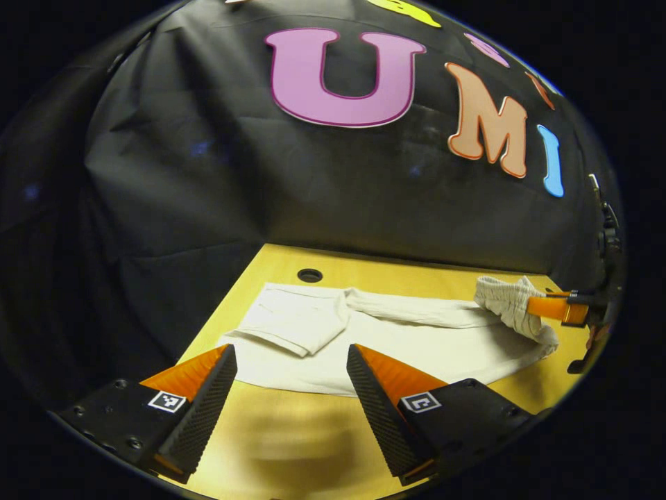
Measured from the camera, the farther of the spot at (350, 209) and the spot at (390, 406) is the spot at (350, 209).
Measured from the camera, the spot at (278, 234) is 18.9 inches away.
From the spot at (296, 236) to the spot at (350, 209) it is 5.4 inches.
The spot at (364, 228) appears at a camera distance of 18.3 inches.
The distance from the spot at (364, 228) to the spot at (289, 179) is 7.5 inches.
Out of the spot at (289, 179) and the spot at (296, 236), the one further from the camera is the spot at (296, 236).
